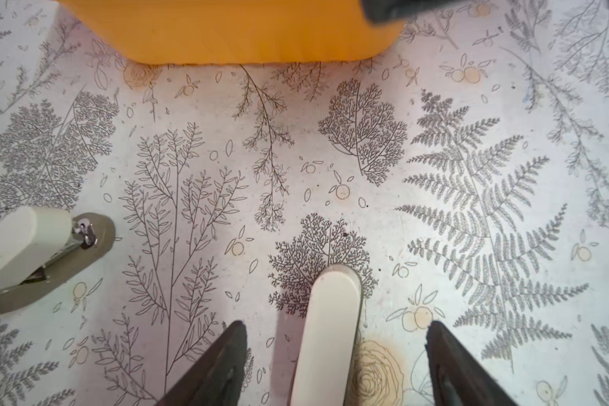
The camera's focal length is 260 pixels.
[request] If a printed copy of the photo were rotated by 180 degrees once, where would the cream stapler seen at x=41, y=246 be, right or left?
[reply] right
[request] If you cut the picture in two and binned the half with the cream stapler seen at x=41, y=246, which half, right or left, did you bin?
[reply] left
